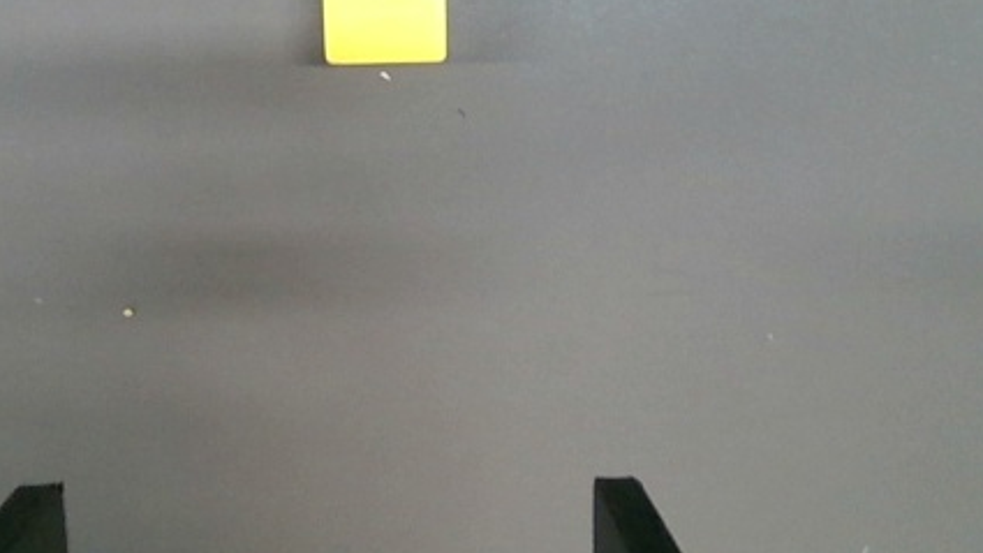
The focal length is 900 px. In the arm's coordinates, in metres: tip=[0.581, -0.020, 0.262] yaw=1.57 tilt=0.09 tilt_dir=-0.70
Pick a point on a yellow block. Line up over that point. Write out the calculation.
Yellow block: at (385, 1)
Going straight down, the gripper lands at: (394, 192)
Offset right in the picture ≈ -0.001 m
Offset up in the picture ≈ 0.089 m
Picture right, in the arm's axes = (cos(yaw), sin(yaw)) = (cos(1.57), sin(1.57)) = (0.001, 1.000)
Picture up, in the arm's axes = (-sin(yaw), cos(yaw)) = (-1.000, 0.001)
Move = offset right · picture right + offset up · picture up = -0.001 · (0.001, 1.000) + 0.089 · (-1.000, 0.001) = (-0.089, -0.001) m
Target = tip + move = (0.581, -0.020) + (-0.089, -0.001) = (0.492, -0.021) m
Distance to move = √((-0.089)² + (-0.001)²) = 0.089 m
Lined up to begin with (within 0.02 m)? 0.089 ≥ 0.02, so no
